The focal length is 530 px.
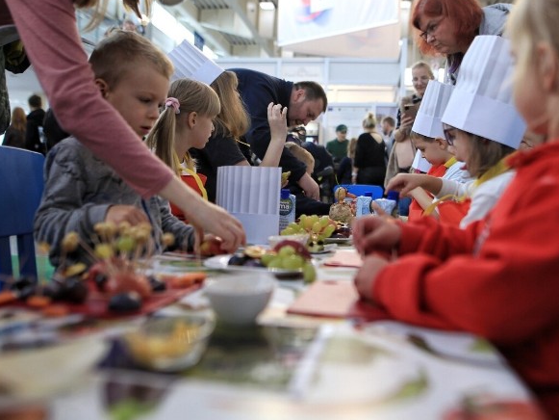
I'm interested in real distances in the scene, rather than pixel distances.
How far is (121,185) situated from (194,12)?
10.0 m

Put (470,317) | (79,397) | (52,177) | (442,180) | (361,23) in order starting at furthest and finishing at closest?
(361,23) > (442,180) > (52,177) > (470,317) > (79,397)

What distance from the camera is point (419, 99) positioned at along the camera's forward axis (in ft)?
11.8

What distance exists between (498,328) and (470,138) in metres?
1.07

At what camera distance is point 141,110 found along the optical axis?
1.51 metres

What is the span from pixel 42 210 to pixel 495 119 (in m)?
1.22

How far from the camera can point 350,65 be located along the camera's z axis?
8.69 meters

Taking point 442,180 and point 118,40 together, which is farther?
point 442,180

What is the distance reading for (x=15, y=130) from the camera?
5.45 m

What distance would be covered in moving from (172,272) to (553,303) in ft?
2.22

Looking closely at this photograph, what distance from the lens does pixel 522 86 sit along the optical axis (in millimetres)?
834

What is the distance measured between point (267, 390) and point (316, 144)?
4740mm

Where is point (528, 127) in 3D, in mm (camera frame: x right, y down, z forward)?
(425, -140, 899)

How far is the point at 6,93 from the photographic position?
1576 mm

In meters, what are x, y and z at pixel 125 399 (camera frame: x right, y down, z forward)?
(-0.13, 0.16, 0.44)

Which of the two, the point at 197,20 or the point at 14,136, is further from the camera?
the point at 197,20

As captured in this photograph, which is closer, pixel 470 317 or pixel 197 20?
pixel 470 317

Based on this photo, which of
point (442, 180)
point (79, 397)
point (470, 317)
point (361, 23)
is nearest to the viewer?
point (79, 397)

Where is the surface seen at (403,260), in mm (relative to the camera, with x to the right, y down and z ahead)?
(178, 72, 760)

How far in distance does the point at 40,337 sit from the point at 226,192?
1046 millimetres

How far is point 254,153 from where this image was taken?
324cm

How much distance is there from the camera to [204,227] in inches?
43.9

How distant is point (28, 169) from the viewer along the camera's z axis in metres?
1.41
